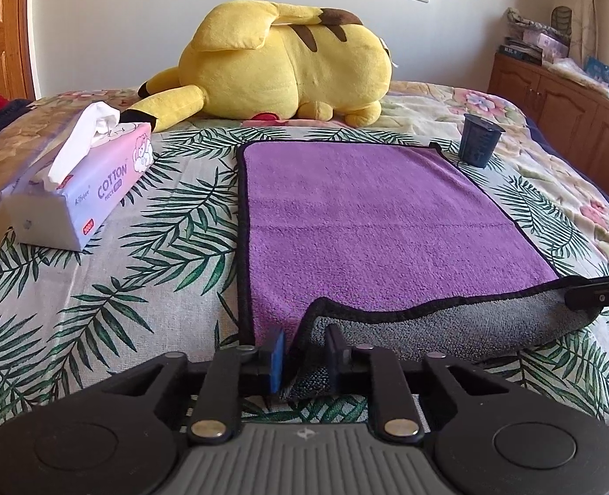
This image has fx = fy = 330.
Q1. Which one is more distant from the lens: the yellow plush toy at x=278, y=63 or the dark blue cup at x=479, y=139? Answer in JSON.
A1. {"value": "yellow plush toy"}

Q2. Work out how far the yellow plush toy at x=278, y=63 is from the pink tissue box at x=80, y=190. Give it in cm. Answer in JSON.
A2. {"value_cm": 39.5}

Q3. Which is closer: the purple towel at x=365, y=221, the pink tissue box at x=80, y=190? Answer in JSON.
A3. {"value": "pink tissue box"}

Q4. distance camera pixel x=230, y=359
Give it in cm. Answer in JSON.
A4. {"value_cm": 9.1}

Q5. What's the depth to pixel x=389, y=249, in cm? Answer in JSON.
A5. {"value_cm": 24.7}

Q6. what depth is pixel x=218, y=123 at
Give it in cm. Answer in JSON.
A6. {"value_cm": 47.1}

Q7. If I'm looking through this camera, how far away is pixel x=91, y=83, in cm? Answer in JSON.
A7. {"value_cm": 121.5}

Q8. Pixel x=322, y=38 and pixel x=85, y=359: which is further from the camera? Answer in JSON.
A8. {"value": "pixel x=322, y=38"}

